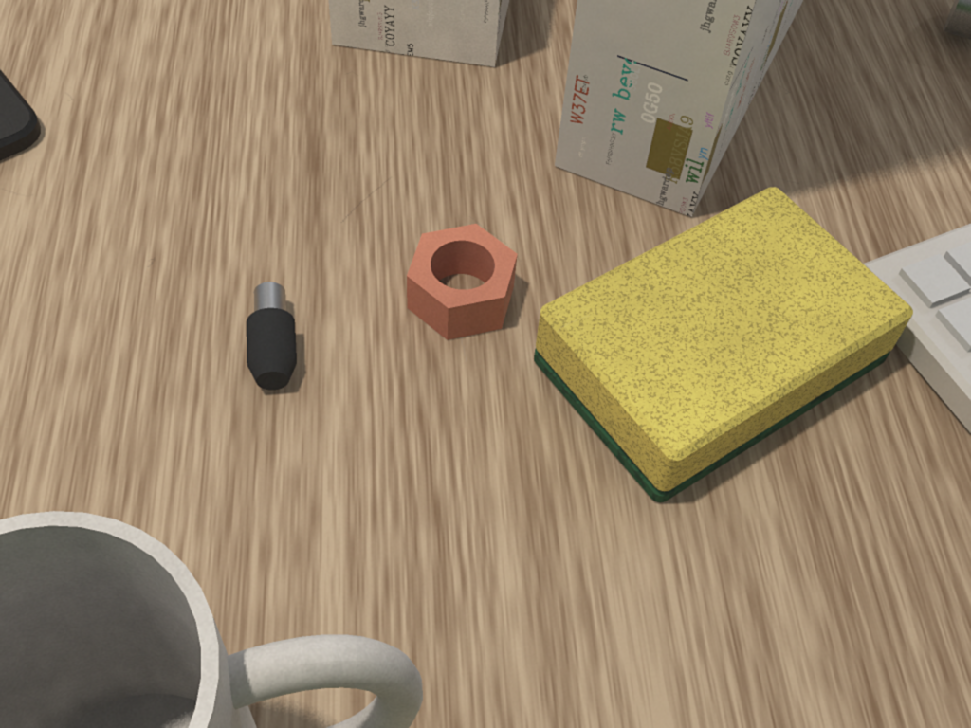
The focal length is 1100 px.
**Where along the depth axis is the nut seen at (461, 259), counting from the camera in centimetres? Answer in a sentence.**
From where the picture was taken, the nut seen at (461, 259) is about 36.6 cm away.

**Where along the depth axis is the sponge seen at (716, 339), counting from the camera in centimetres? Answer in a sentence.**
From where the picture was taken, the sponge seen at (716, 339) is about 32.6 cm away.

**Where along the depth axis is the plug seen at (270, 337), counting from the camera in centimetres? Answer in a sentence.**
From where the picture was taken, the plug seen at (270, 337) is about 33.4 cm away.

